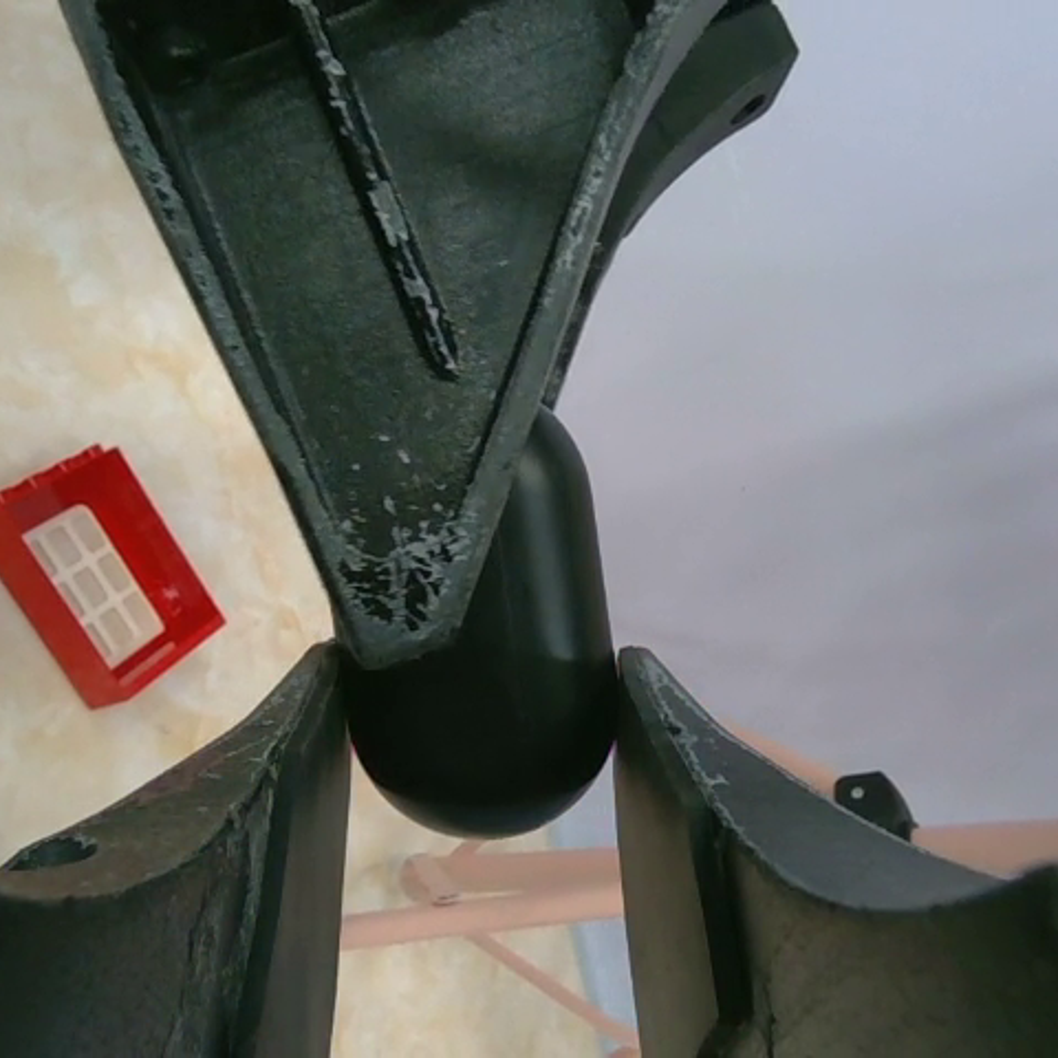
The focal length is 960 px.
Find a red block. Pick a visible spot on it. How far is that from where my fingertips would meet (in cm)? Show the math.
Where the fingertips would meet: at (491, 667), depth ≈ 14.9 cm
Red block: at (71, 534), depth ≈ 43.3 cm
Ahead = object depth − fingertip depth = 43.3 − 14.9 = 28.4 cm
Right of the fingertips ≈ -19.9 cm
Down from the fingertips ≈ -2.1 cm
Straight-line distance = √(ahead² + right² + down²) = √(28.4² + (-19.9)² + (-2.1)²) = 34.7 cm
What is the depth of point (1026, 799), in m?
0.531
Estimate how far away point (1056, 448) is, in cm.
50.2
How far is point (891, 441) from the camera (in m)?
0.544
